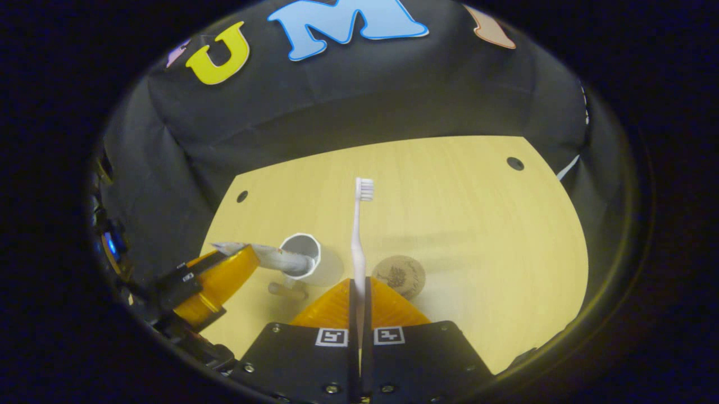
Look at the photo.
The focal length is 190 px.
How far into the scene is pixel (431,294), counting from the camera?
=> ~9.4 in
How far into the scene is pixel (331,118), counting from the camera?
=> ~18.0 in
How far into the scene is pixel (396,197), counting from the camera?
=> ~14.3 in
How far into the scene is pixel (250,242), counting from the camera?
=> ~15.5 in
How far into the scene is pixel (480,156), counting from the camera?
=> ~14.1 in
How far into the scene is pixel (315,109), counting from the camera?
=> ~17.1 in
